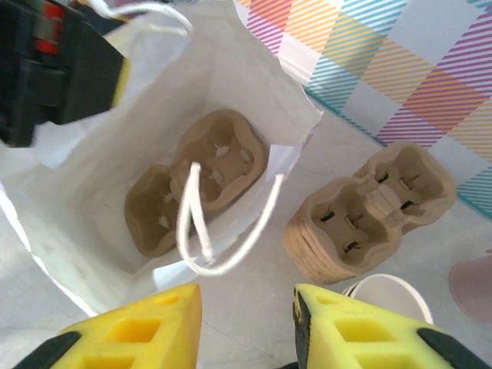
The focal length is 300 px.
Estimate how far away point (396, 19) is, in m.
0.450
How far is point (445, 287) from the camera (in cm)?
47.4
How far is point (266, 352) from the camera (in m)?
0.402
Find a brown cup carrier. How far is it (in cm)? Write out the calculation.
Position in the image: (349, 226)
Endpoints: (295, 262), (440, 166)
Apparent size = sqrt((440 - 295)^2 + (262 - 166)^2) = 174 px
Physical size ≈ 23.1 cm
Depth = focal length * physical size / apparent size = 300 * 23.1 / 174 = 39.8 cm
